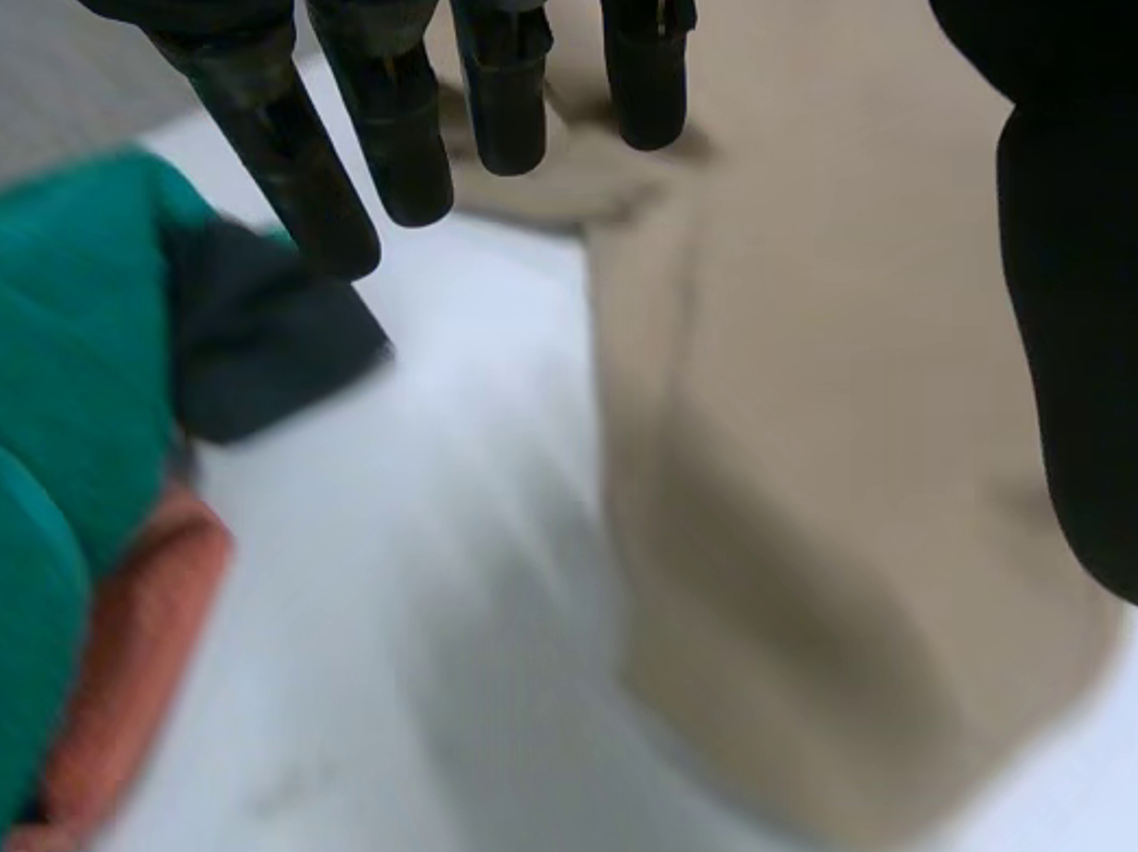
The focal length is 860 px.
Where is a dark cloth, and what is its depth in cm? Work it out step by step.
Location: (271, 347)
Opposite edges: (206, 224), (298, 410)
Size in pixels = sqrt((298 - 206)^2 + (410 - 224)^2) = 208 px
Physical size ≈ 8.5 cm
Distance from the camera = focal length * physical size / size in pixels = 860 * 8.5 / 208 = 35.1 cm
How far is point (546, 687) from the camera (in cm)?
24.2
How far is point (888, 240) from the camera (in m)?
0.320
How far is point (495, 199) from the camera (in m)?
0.396
